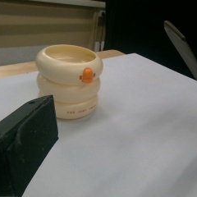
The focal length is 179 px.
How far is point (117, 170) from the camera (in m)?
0.238
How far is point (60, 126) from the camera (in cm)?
28.4
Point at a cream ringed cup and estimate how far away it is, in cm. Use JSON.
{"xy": [68, 80], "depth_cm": 25.4}
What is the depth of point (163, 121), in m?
0.349
